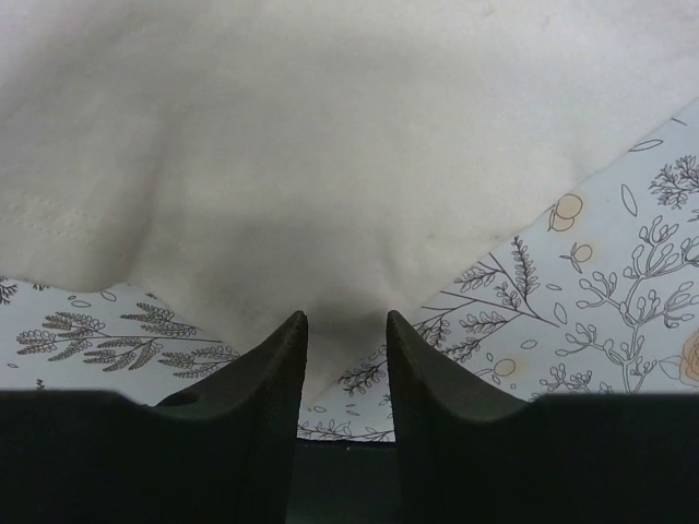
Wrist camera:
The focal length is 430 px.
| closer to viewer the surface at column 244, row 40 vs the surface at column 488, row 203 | the surface at column 244, row 40 |
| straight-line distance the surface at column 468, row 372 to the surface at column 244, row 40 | 10.3 centimetres |
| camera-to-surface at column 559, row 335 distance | 17.0 centimetres |
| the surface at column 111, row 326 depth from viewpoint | 15.1 centimetres |
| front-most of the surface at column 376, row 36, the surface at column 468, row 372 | the surface at column 468, row 372 |
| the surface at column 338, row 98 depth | 12.4 centimetres |
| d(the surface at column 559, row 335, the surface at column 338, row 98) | 12.4 centimetres |
